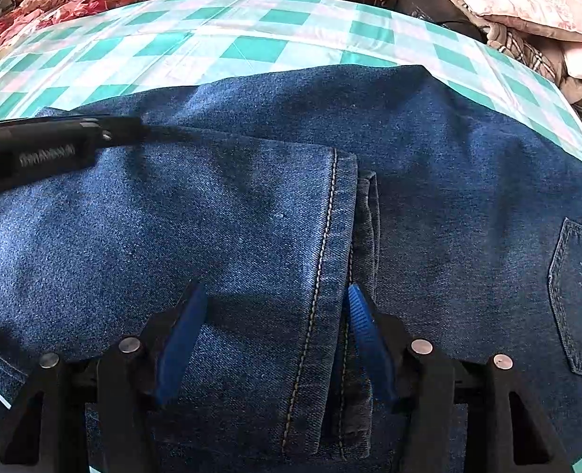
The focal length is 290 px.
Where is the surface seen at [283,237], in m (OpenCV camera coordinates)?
(-0.004, 0.000, 0.133)

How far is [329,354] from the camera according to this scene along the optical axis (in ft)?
0.349

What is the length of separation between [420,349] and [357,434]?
0.170 feet

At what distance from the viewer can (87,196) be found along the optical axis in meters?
0.138

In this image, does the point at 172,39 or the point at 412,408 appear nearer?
the point at 412,408

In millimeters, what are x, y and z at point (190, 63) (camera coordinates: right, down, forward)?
(-94, -162, 228)

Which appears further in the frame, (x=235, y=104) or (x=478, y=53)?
(x=478, y=53)

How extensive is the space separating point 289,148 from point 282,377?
0.378ft

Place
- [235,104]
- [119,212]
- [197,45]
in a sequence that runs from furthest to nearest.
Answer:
1. [197,45]
2. [235,104]
3. [119,212]

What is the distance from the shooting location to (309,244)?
0.130 metres

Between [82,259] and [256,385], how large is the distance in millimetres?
104

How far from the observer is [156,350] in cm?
7.1

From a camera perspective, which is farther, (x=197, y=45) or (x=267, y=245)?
(x=197, y=45)

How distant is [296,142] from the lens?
0.545 feet

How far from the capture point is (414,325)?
0.120 metres

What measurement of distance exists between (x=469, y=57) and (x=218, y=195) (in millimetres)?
392

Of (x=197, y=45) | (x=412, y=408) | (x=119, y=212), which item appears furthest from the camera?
(x=197, y=45)

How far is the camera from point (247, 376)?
0.337 feet

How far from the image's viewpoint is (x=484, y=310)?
0.125 meters

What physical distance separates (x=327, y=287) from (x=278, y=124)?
0.103 metres

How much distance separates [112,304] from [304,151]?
0.125 m

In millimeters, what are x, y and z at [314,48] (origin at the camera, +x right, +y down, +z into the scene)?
(25, -187, 248)

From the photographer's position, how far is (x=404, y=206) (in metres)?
0.148
